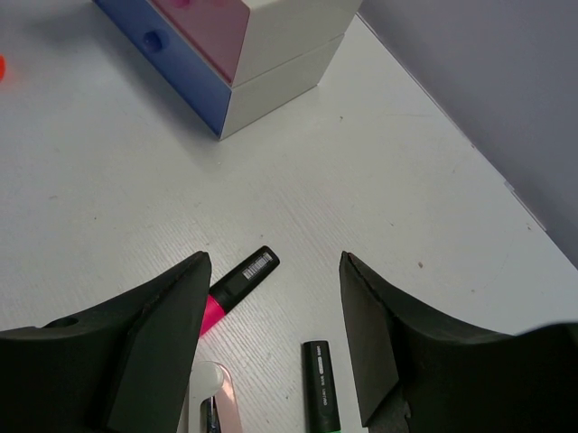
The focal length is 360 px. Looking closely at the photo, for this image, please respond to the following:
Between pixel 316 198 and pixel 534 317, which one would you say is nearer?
pixel 316 198

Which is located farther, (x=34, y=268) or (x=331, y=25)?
(x=331, y=25)

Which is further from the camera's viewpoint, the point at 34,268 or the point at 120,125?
the point at 120,125

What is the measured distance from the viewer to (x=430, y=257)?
1.355ft

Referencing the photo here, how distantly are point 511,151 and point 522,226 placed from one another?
0.112 meters

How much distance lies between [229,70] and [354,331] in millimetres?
257

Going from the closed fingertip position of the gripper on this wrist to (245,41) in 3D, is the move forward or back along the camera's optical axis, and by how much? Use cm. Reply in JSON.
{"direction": "forward", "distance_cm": 12.0}

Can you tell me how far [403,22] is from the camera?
1.770 feet

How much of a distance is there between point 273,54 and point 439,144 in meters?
0.293

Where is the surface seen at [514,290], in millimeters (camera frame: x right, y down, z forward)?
(280, 85, 435)

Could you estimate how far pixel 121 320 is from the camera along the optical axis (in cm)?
7.8

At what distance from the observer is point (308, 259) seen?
0.362 meters

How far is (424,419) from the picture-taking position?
0.065 meters

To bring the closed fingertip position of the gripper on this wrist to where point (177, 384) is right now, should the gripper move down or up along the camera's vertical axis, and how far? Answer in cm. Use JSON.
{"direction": "down", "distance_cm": 3.4}

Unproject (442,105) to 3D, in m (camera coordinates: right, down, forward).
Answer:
(0.241, -0.183, 0.551)

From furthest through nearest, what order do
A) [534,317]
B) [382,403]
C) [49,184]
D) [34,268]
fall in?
[534,317] → [49,184] → [34,268] → [382,403]

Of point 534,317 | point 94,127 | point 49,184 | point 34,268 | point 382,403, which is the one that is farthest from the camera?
point 534,317

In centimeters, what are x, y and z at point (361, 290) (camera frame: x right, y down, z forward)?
(2.2, 2.1, 10.7)

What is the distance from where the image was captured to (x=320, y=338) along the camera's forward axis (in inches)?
13.10

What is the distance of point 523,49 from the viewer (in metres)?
0.439

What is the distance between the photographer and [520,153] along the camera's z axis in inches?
19.69

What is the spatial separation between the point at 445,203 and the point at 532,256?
0.469 feet

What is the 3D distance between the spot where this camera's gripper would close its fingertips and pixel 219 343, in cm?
18.5

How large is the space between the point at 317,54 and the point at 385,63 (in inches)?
7.64

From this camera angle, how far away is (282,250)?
35.7cm

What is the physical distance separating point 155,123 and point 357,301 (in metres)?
0.329

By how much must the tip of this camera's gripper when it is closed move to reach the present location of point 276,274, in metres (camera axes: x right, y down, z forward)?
(-0.006, 0.035, 0.195)
